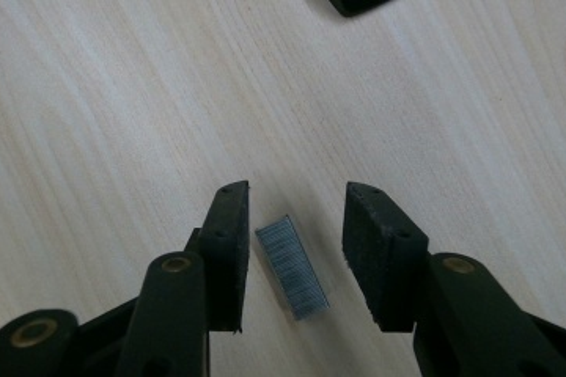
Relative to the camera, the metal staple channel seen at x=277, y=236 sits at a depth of 11.4 cm.
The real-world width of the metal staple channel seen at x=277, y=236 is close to 1.2 cm.
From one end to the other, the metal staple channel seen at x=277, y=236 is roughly 3.3 cm.
